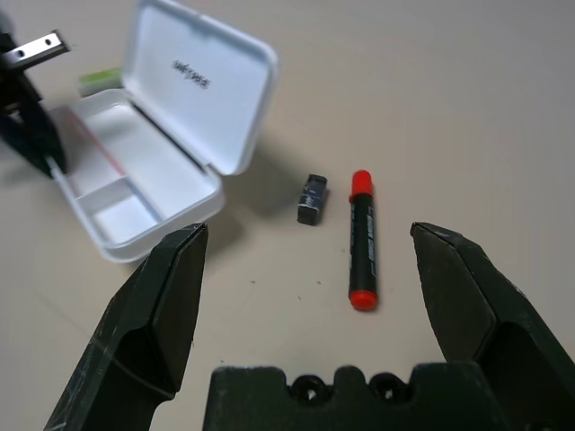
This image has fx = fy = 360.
Input: Measured side to side, is the marker located at (362, 241) larger than 7 mm? Return a boolean.
Output: True
Input: Measure the lid located at (200, 76) to the marker located at (362, 241), straight line. [millimetres]
Output: 167
Input: Guess how far the lid is from the lens. [millimetres]
Output: 257
